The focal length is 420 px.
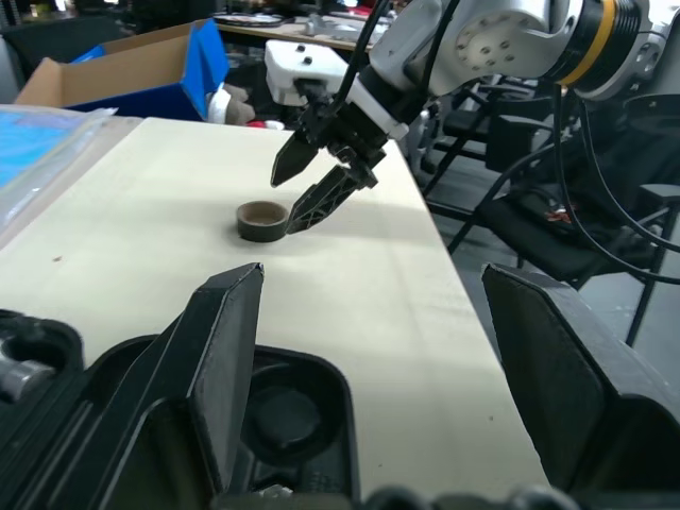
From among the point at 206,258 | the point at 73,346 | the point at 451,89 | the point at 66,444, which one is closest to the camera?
the point at 66,444

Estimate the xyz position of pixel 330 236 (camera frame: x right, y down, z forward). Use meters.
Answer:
(-0.008, -0.019, 0.410)

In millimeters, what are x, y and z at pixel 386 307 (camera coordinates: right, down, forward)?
(38, 42, 334)

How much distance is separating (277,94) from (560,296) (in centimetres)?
28.1

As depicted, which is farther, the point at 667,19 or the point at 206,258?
the point at 206,258

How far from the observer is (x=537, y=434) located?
0.248 ft

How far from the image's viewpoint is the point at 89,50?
96.7 centimetres

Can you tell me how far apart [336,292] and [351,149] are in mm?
114

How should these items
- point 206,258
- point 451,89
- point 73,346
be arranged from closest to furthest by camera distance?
point 73,346
point 451,89
point 206,258

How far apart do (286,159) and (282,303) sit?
0.401ft

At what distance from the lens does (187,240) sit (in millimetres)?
374

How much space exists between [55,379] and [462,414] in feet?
0.750

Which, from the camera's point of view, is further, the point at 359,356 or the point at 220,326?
the point at 359,356

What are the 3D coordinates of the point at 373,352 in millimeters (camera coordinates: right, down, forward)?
(24, 68, 293)

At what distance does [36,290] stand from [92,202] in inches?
5.46

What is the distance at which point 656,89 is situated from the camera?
26.6 cm

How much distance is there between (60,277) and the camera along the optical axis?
0.314 metres

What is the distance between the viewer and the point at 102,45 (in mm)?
944

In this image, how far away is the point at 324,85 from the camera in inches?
12.19

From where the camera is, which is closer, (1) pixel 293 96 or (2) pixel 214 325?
(2) pixel 214 325

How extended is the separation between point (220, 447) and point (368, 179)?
10.94 inches

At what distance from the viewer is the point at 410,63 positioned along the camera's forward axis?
0.902 feet

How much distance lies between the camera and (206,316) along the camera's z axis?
0.071 m
